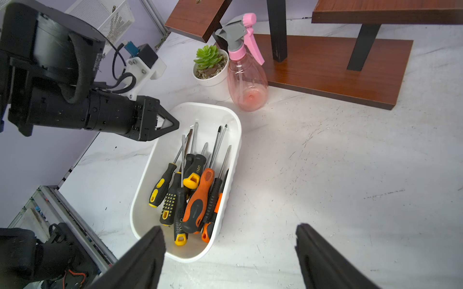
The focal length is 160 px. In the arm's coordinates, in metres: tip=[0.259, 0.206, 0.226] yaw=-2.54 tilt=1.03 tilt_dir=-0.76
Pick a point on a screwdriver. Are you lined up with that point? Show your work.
Screwdriver: pixel (208, 230)
Where the gripper would land if lowered vertically: (271, 240)
Offset right in the picture ~ -0.091 m
Offset up in the picture ~ 0.013 m
Picture right, in the arm's axes = (cos(yaw), sin(yaw)) = (cos(-2.54), sin(-2.54)) = (-0.824, -0.566)
Picture up, in the arm's axes = (-sin(yaw), cos(yaw)) = (0.566, -0.824)
Move = offset right * picture right + offset up * picture up = -0.091 * (-0.824, -0.566) + 0.013 * (0.566, -0.824) = (0.082, 0.041) m
New position = tip + move = (0.259, 0.206) + (0.082, 0.041) = (0.341, 0.247) m
Distance to move = sqrt(0.082**2 + 0.041**2) = 0.092 m
Lined up (within 0.02 m)? 0.092 >= 0.02, so no
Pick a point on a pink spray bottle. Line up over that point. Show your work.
Pink spray bottle: pixel (246, 78)
Where the gripper would land if lowered vertically: (271, 240)
Offset right in the picture ~ -0.006 m
Offset up in the picture ~ 0.264 m
Picture right, in the arm's axes = (cos(yaw), sin(yaw)) = (cos(-2.54), sin(-2.54)) = (-0.824, -0.566)
Picture up, in the arm's axes = (-sin(yaw), cos(yaw)) = (0.566, -0.824)
Move = offset right * picture right + offset up * picture up = -0.006 * (-0.824, -0.566) + 0.264 * (0.566, -0.824) = (0.154, -0.214) m
New position = tip + move = (0.259, 0.206) + (0.154, -0.214) = (0.413, -0.008) m
Distance to move = sqrt(0.154**2 + (-0.214)**2) = 0.264 m
Lined up before moving (within 0.02 m)? 0.264 >= 0.02, so no
